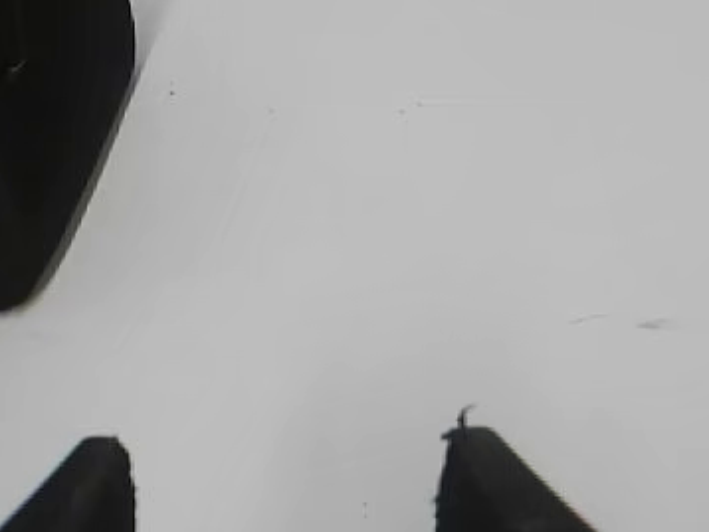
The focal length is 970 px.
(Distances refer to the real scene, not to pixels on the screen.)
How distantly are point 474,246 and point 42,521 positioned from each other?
1.093 feet

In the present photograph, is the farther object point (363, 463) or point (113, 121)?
point (113, 121)

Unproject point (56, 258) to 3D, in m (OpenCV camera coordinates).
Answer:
(-0.122, -0.003, 0.394)

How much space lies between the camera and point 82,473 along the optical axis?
101mm

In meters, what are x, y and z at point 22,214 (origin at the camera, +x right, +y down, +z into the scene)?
(-0.124, -0.019, 0.360)

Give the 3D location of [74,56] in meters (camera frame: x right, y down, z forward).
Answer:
(-0.111, -0.083, 0.383)

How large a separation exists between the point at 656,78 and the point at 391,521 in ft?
0.853

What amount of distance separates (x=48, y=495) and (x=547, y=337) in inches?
12.29

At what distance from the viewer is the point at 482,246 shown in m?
0.413

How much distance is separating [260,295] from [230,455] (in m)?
0.071

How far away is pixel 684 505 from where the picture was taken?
354 millimetres

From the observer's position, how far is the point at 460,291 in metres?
0.399

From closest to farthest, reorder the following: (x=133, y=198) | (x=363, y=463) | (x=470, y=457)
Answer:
(x=470, y=457), (x=363, y=463), (x=133, y=198)

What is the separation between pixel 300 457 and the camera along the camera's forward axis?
352 millimetres

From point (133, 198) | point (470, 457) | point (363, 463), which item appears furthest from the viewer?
point (133, 198)

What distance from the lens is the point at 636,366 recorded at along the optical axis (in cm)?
38.5

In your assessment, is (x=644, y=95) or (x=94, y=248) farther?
(x=644, y=95)

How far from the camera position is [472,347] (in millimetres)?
384

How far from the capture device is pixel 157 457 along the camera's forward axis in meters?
0.348

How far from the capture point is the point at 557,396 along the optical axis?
375 mm

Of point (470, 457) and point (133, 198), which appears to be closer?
point (470, 457)

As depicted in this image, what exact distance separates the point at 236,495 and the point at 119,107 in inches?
7.66

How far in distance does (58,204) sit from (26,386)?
75mm
